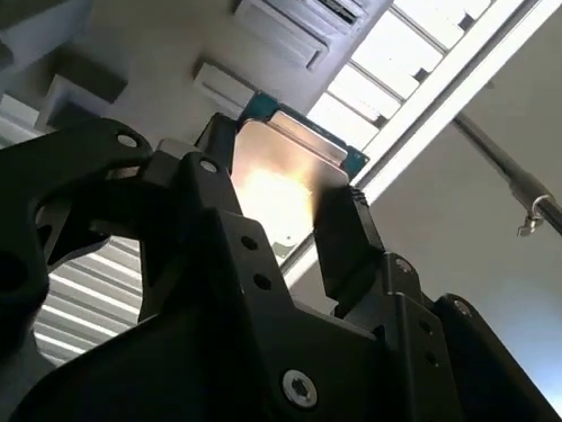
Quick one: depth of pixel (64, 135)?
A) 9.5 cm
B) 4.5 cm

A

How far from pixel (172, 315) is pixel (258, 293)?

1.5 cm

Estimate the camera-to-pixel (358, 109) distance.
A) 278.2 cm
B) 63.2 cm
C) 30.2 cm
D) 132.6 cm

C

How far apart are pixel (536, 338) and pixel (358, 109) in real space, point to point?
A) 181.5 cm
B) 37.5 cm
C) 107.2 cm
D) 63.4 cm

A

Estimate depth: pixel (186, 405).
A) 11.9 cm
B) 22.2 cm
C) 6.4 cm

C

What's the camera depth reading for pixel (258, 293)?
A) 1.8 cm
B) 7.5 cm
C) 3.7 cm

B

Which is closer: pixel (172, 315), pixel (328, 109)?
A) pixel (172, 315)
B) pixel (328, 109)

A

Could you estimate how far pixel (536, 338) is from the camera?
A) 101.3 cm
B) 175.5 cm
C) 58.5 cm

B

